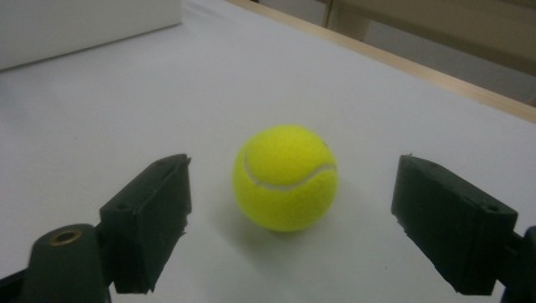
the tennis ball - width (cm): 6.0
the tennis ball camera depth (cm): 14.8
